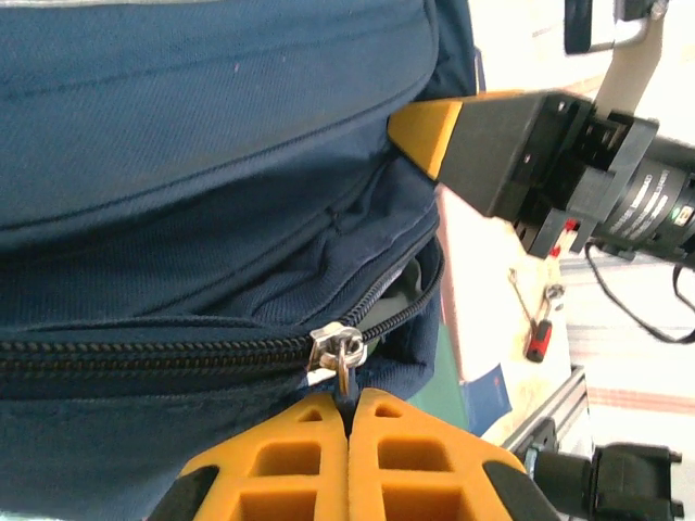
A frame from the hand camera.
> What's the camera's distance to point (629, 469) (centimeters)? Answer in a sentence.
The camera sees point (629, 469) at a depth of 39.5 cm.
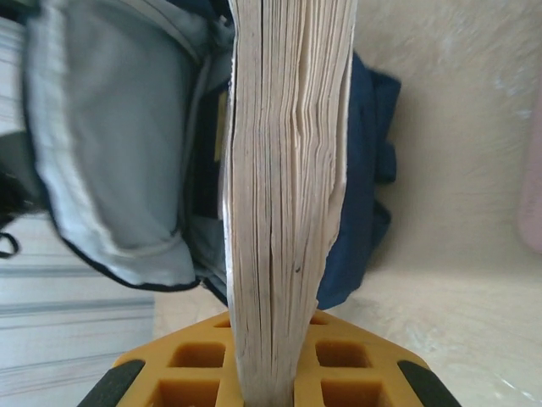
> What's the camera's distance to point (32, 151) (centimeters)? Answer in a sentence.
The camera sees point (32, 151) at a depth of 24.2 cm.
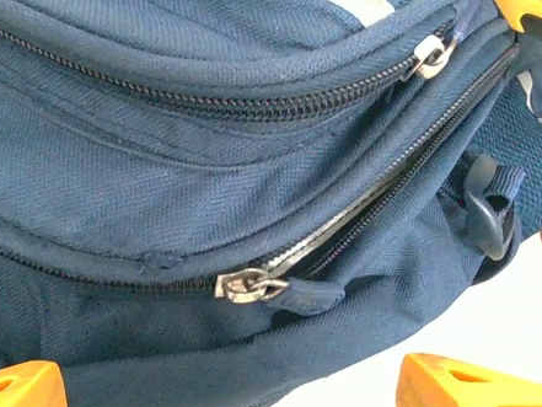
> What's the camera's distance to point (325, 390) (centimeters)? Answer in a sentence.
The camera sees point (325, 390) at a depth of 25.7 cm.
